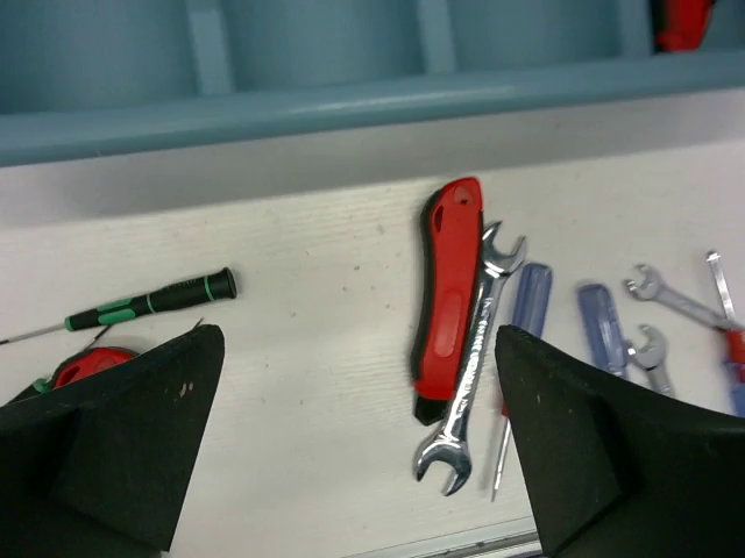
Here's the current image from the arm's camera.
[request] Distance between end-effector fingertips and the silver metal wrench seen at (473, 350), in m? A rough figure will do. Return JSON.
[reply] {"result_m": 0.17}
